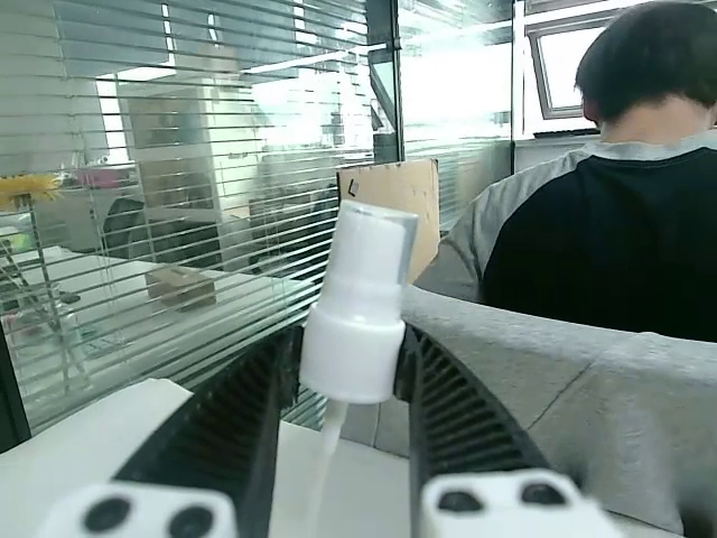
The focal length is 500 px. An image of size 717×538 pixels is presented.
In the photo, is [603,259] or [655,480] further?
[603,259]

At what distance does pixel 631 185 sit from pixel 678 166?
0.163 feet

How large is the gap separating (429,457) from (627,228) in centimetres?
51.9

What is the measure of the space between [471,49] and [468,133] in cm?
24.7

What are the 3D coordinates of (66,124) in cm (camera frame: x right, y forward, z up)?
(-39.1, 64.9, 18.5)

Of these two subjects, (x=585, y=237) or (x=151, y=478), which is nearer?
(x=151, y=478)

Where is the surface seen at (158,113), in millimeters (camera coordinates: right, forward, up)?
(-315, 749, 230)

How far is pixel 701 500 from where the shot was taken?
0.376m

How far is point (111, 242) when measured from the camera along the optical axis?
70.9cm

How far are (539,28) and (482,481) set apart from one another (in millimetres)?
2207

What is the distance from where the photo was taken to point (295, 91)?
969 millimetres

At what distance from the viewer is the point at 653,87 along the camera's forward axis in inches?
23.01

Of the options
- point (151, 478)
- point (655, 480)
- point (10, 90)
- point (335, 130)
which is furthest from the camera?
point (335, 130)

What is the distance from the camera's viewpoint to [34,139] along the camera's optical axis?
0.620 metres

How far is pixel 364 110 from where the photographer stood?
45.15 inches

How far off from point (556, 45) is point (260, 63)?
148.7cm

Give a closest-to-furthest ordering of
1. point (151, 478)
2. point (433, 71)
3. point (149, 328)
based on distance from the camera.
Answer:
1. point (151, 478)
2. point (149, 328)
3. point (433, 71)

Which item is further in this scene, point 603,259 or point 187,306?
point 187,306

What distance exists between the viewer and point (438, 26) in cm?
137.1

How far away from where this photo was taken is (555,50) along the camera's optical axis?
6.457 ft

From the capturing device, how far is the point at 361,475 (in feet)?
1.550

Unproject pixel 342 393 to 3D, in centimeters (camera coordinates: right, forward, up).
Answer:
(-0.8, 13.0, -3.2)

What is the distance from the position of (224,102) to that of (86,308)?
390 mm
